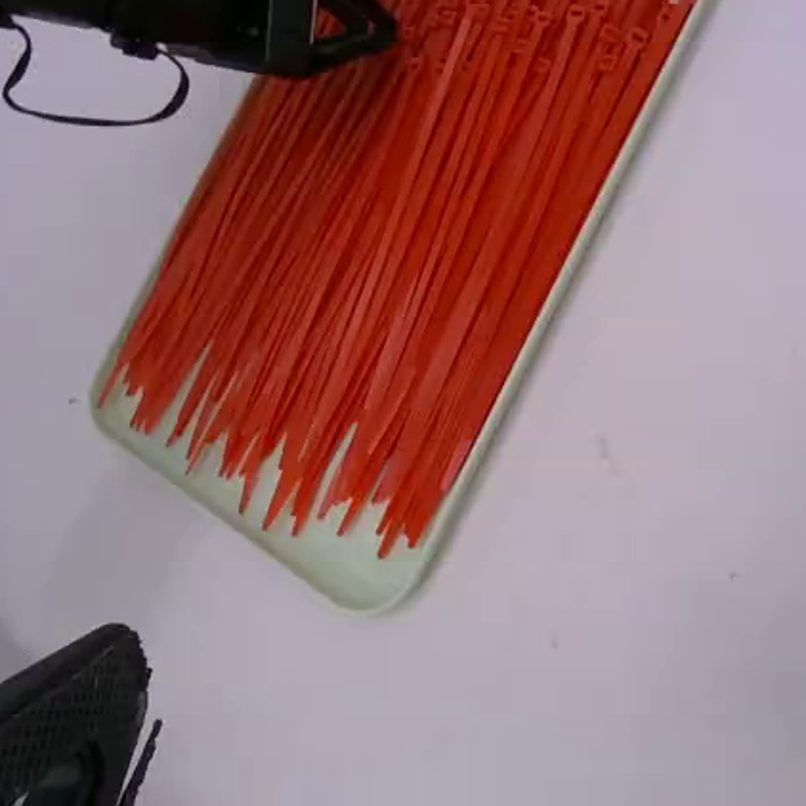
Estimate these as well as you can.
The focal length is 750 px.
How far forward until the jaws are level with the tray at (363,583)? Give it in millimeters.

211 mm

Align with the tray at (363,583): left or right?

left

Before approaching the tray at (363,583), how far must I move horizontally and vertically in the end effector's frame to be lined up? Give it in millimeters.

66 mm left / 168 mm down

